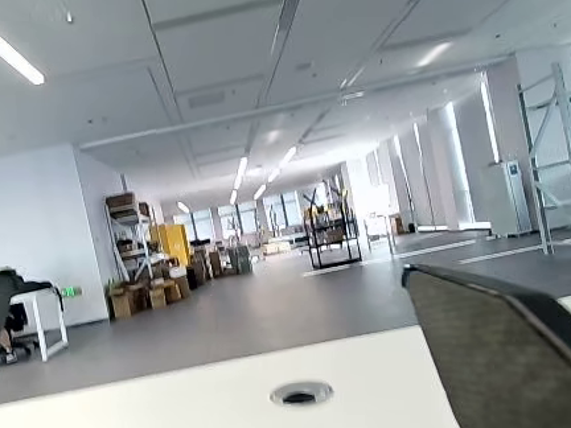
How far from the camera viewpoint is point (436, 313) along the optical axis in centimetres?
8.0

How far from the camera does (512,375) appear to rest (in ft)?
0.19

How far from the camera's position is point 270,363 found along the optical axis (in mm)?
558

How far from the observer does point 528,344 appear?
0.06m

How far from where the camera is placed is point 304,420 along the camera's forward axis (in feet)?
1.21

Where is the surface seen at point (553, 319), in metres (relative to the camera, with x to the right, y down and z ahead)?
(0.035, 0.014, 0.056)

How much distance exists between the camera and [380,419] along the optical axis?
35.5cm

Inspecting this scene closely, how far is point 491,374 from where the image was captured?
63 millimetres

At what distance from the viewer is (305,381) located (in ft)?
1.55

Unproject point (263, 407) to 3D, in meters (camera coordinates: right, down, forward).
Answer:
(-0.023, 0.211, 0.413)

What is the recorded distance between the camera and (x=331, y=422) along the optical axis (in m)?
0.36

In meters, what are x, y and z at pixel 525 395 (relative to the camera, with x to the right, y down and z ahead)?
(0.033, 0.025, 0.056)
